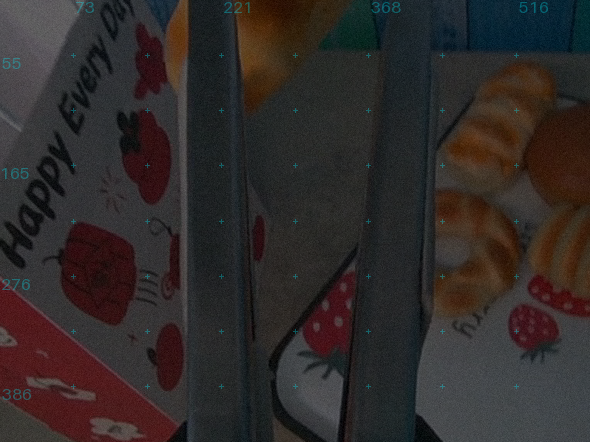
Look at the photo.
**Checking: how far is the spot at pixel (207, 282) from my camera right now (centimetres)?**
8.3 centimetres.

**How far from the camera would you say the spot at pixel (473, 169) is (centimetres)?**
46.8 centimetres.

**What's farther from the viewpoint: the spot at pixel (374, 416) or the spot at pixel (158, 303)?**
The spot at pixel (158, 303).

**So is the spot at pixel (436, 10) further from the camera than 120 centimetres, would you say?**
Nope.

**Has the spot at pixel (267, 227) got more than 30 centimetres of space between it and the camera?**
Yep.

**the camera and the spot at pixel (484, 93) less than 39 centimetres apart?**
Nope.

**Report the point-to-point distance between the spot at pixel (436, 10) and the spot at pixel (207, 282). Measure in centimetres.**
58.0 centimetres.

